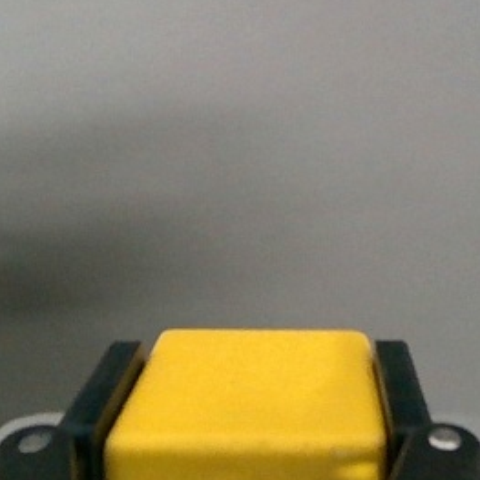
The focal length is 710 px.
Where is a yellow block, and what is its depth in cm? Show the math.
Position in the image: (245, 444)
Endpoints: (106, 451), (384, 451)
Size in the image = 384 - 106 = 278 px
Physical size: about 4.6 cm
Depth = focal length * physical size / size in the image = 710 * 4.6 / 278 = 11.7 cm
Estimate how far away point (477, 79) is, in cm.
45.6
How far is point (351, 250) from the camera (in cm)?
49.9
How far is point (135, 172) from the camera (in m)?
0.501
